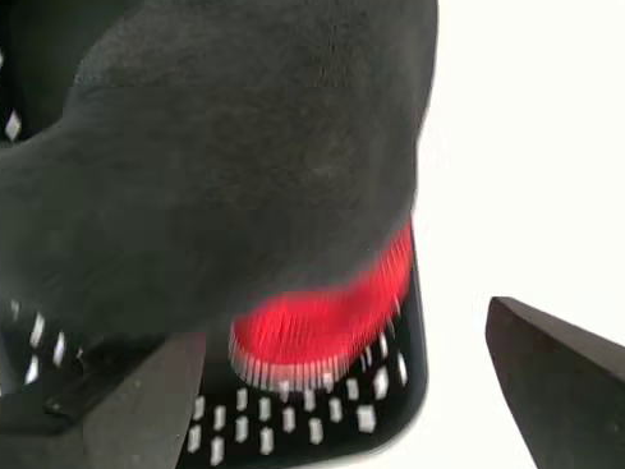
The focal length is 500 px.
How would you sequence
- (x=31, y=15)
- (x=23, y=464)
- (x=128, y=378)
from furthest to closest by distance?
(x=31, y=15) > (x=128, y=378) > (x=23, y=464)

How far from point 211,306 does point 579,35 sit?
0.678 feet

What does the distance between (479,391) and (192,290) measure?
0.617 feet

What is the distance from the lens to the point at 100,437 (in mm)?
59

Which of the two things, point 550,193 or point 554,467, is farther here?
point 550,193

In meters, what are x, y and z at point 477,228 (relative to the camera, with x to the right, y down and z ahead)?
(0.070, -0.003, 0.217)

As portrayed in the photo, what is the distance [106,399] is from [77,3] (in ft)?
0.55

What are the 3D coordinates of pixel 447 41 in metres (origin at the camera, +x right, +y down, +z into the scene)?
(0.055, -0.078, 0.205)

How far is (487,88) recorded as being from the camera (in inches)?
8.24

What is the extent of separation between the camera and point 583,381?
0.247 feet

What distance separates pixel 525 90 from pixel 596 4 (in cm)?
4.5

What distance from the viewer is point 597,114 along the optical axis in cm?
21.7

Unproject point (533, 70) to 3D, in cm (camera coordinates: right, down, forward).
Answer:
(9.2, -6.8, 21.1)

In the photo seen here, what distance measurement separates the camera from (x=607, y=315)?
23.0 cm

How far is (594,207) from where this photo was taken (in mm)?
223

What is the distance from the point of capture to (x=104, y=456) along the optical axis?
0.06 m

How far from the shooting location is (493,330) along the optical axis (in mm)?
102

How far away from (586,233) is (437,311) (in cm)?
7.3

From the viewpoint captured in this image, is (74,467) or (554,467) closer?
(74,467)

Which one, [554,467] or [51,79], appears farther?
[51,79]

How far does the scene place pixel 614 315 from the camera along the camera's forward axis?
23.1 centimetres

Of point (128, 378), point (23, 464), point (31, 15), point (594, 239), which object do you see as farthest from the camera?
point (594, 239)
